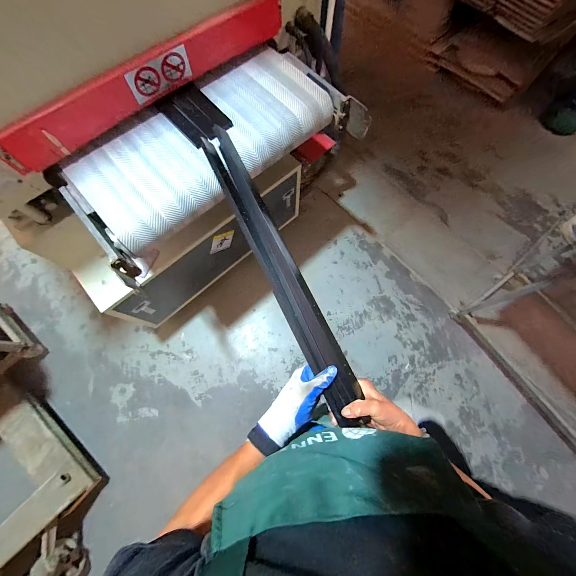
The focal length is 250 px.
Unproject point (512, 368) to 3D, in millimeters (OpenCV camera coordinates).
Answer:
(1261, 455, 1399)

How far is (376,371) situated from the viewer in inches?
56.06

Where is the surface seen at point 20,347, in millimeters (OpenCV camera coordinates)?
(-1547, 344, 1468)

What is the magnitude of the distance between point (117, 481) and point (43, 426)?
49.4cm

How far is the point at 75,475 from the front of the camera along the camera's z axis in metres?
1.221

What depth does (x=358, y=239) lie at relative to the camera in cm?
173.0

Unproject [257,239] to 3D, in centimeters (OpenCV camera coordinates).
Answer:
(-7.1, -11.1, 58.0)

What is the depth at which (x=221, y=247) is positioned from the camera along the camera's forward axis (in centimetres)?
122.4

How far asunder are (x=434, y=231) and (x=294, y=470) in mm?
1929

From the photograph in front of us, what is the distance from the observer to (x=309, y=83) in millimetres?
812

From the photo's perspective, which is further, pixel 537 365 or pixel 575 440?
pixel 537 365

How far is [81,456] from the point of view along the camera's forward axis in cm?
133.8

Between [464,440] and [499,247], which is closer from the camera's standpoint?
[464,440]

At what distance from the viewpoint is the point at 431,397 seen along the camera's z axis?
4.618 ft

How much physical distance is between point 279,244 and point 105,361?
5.091 ft

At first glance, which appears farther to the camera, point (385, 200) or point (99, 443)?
point (385, 200)

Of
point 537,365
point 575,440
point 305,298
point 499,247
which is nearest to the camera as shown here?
point 305,298

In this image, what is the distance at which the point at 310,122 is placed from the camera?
81.2 cm

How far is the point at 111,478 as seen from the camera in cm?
142.8

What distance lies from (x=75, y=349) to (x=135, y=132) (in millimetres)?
1422

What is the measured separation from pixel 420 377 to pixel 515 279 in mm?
800

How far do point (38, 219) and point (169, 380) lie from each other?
975 mm

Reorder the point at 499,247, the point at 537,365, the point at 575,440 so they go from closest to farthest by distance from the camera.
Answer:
1. the point at 575,440
2. the point at 537,365
3. the point at 499,247
